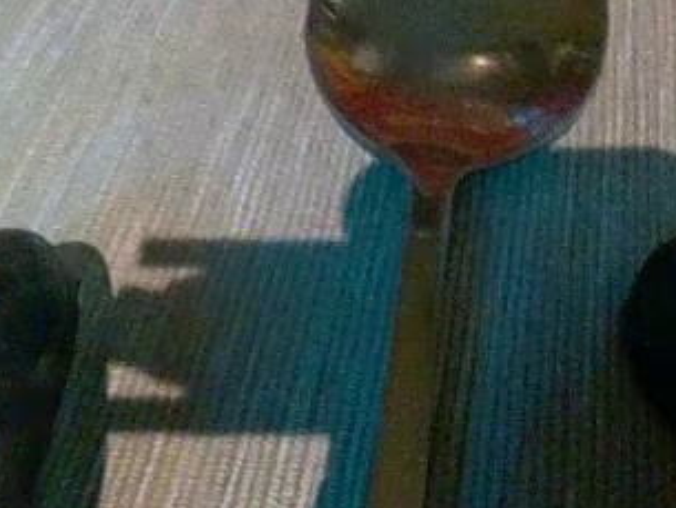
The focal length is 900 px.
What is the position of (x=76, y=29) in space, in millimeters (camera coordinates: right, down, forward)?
(-39, -33, 129)

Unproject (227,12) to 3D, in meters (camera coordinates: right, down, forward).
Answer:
(-0.016, -0.036, 0.131)

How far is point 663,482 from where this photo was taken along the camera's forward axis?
0.094 metres

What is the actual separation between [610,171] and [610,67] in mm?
18

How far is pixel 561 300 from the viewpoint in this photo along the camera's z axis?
0.106 meters

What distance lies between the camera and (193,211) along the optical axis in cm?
11.2

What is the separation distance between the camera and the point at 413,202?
0.362 feet

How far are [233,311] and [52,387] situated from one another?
2.3cm

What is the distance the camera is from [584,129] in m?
0.121

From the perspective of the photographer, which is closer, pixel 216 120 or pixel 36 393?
pixel 36 393

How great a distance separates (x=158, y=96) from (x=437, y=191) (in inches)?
1.63

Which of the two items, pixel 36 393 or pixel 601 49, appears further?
pixel 601 49

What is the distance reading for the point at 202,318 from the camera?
0.344 feet

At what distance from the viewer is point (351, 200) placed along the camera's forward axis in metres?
0.114

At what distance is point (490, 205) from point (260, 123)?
0.106ft

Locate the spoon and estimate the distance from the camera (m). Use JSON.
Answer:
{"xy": [457, 12], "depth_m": 0.110}

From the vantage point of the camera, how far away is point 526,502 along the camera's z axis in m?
0.093
